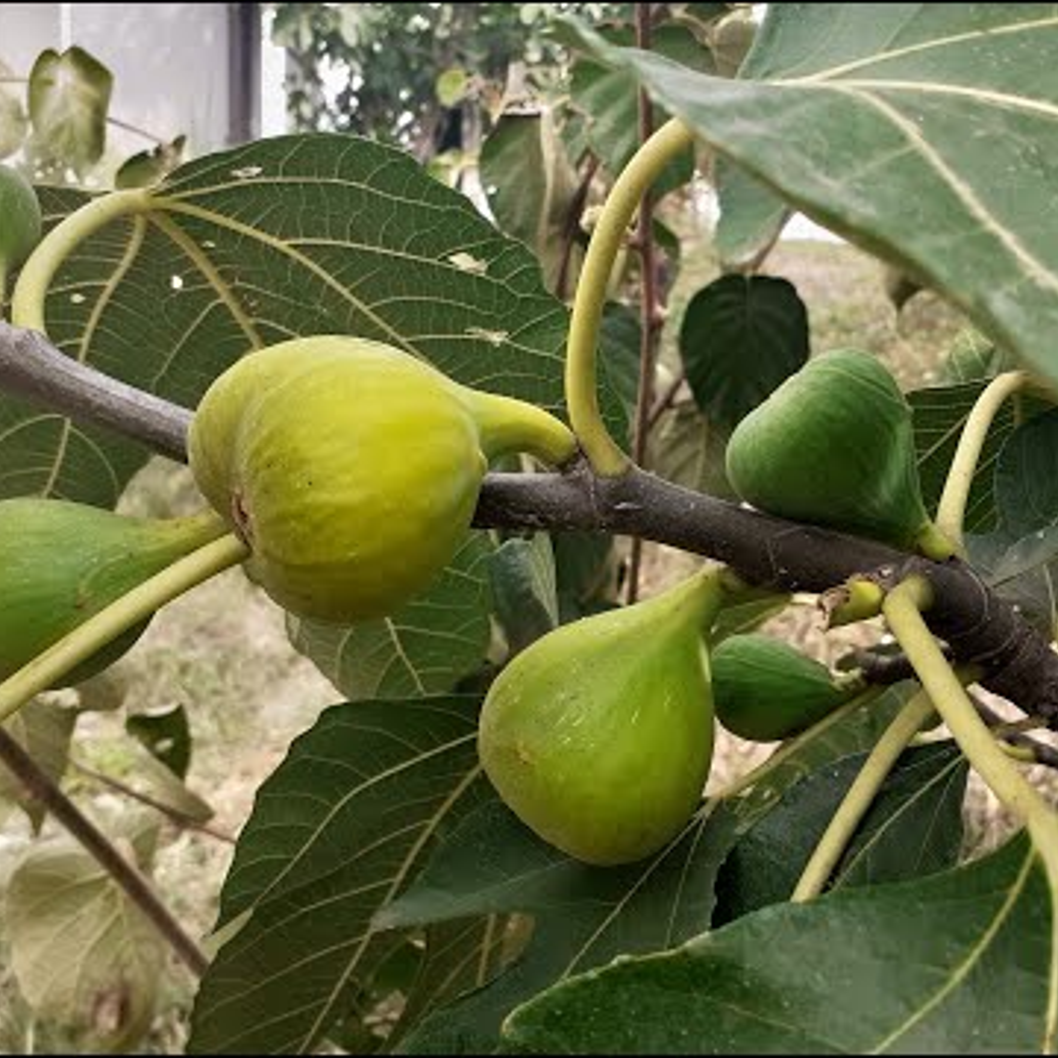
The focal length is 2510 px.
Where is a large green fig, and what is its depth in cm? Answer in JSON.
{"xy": [354, 468], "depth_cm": 43.5}
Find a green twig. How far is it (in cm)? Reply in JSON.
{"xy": [598, 295], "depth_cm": 47.9}
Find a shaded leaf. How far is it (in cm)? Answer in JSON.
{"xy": [877, 841], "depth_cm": 55.0}
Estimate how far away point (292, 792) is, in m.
0.637
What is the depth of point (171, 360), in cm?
67.4
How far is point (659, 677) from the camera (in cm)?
48.7
